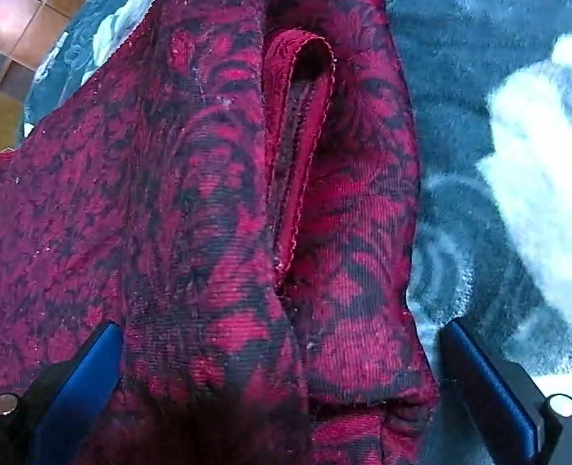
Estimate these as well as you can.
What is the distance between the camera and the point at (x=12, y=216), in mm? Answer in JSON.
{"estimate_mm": 196}

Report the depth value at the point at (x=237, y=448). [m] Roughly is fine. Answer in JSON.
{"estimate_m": 0.07}

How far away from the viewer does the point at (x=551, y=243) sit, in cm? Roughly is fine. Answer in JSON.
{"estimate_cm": 9}

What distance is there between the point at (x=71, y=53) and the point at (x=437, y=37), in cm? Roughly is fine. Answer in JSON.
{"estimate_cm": 71}

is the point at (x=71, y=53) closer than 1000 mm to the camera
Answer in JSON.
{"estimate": true}

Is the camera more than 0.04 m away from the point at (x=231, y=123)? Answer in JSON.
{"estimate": true}

